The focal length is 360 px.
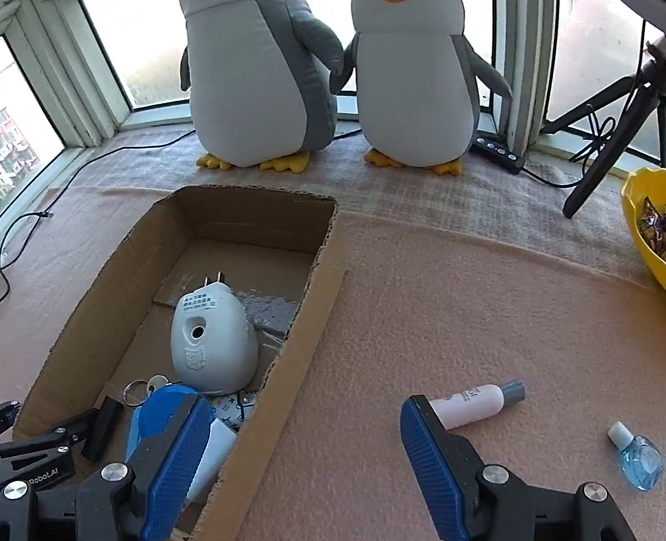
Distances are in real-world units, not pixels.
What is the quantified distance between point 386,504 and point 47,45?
0.800m

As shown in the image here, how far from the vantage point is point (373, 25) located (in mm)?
272

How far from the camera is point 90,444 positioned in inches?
7.71

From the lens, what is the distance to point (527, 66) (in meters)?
0.283

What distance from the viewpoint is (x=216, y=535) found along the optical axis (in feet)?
0.463

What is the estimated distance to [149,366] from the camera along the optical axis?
25.3 centimetres

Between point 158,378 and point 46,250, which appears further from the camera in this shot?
point 46,250

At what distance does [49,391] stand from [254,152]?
0.317 meters

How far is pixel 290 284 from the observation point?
0.280 metres

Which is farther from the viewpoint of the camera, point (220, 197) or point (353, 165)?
point (353, 165)

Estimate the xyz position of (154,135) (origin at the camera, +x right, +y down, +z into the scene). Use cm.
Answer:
(-29.7, -23.8, 53.8)

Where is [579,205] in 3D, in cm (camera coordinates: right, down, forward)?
(24.2, -6.9, 29.4)

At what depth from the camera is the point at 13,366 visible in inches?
10.80

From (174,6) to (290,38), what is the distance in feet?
0.897

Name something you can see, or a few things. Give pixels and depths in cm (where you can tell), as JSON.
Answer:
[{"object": "grey cap", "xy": [514, 391], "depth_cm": 19.6}, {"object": "cardboard box", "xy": [303, 310], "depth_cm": 19.9}, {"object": "small blue bottle", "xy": [640, 455]}, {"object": "tripod", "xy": [615, 133]}]

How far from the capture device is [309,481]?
0.191 metres

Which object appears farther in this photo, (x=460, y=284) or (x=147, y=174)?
(x=147, y=174)

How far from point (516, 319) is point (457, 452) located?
19.2 cm
